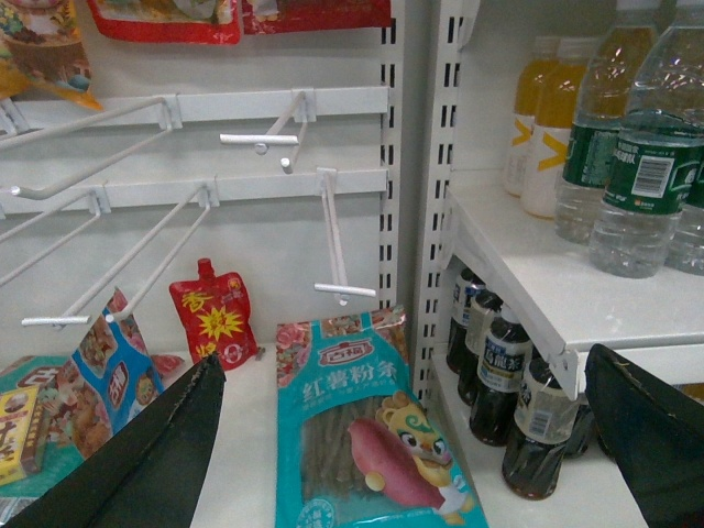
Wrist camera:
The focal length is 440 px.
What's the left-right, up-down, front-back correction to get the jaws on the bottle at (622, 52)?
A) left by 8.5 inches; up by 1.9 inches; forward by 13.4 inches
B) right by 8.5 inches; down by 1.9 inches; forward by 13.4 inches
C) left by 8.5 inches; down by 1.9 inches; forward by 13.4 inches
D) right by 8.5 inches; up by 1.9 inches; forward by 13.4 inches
D) right by 8.5 inches; up by 1.9 inches; forward by 13.4 inches
